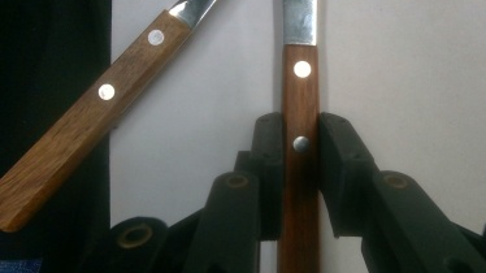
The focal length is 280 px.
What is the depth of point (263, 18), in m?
0.12
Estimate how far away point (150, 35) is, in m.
0.11
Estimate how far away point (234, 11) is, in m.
0.12
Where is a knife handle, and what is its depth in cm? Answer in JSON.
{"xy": [43, 169], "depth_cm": 10.2}
